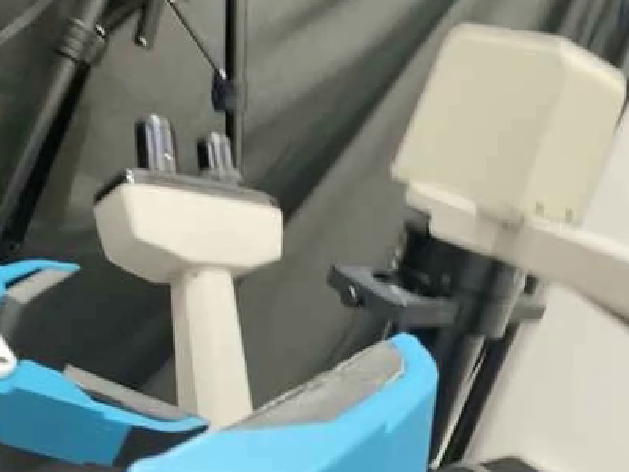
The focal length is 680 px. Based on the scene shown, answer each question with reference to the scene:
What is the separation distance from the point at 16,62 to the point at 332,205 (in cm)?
48.0

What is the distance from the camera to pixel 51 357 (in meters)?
0.956

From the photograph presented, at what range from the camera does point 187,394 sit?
445 millimetres

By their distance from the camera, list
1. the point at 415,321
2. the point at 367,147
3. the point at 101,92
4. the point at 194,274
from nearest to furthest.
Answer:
the point at 415,321, the point at 194,274, the point at 101,92, the point at 367,147

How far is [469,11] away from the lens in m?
1.002

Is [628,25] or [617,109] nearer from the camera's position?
[617,109]

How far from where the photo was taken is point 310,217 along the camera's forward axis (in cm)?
104.5

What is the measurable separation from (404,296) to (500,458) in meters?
0.877

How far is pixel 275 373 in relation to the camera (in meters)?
1.158

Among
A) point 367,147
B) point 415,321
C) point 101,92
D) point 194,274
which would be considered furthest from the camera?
point 367,147

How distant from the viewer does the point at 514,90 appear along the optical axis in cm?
27.3

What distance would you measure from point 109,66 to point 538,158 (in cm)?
65.4

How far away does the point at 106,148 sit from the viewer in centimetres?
85.4

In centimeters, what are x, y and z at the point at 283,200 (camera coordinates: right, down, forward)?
(-4.5, -5.2, 101.2)

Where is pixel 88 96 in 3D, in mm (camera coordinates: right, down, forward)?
(-263, -162, 814)

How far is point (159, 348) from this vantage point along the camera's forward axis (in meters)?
1.046

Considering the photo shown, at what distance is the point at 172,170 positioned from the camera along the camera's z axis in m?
0.495

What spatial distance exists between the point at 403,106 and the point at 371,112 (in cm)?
5.1

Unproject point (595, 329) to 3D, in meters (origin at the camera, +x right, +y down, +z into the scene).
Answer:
(0.430, 0.144, 1.048)

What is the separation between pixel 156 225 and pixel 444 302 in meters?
0.228

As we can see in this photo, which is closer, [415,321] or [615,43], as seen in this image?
[415,321]

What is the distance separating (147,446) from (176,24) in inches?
23.88

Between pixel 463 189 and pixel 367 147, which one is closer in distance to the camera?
pixel 463 189
